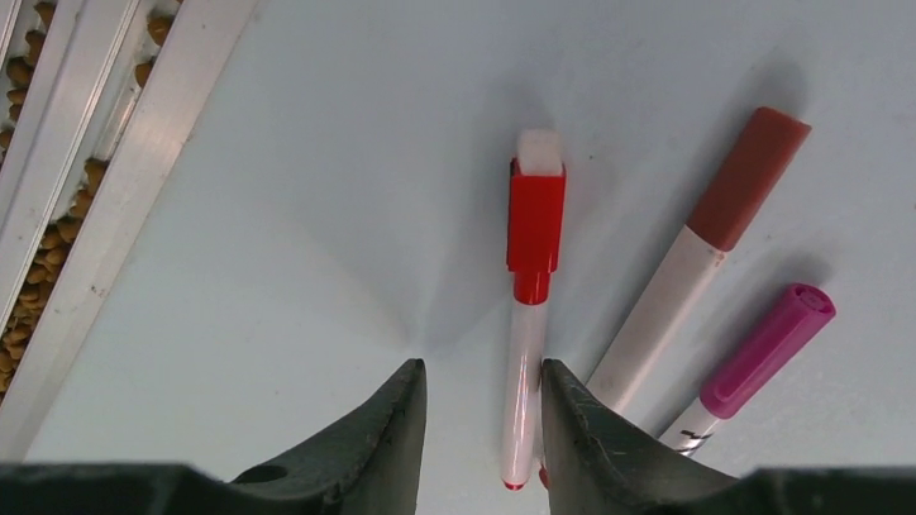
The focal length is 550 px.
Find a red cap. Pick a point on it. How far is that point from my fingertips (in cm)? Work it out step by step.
Where the fingertips would meet: at (483, 369), depth ≈ 14.9 cm
Red cap: at (534, 224), depth ≈ 12.1 cm
Ahead = object depth − fingertip depth = 12.1 − 14.9 = -2.8 cm
Right of the fingertips ≈ 1.2 cm
Down from the fingertips ≈ -3.5 cm
Distance = √(ahead² + right² + down²) = √((-2.8)² + 1.2² + (-3.5)²) = 4.6 cm
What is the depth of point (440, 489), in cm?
18.6
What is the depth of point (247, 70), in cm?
11.7
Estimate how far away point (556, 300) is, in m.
0.14
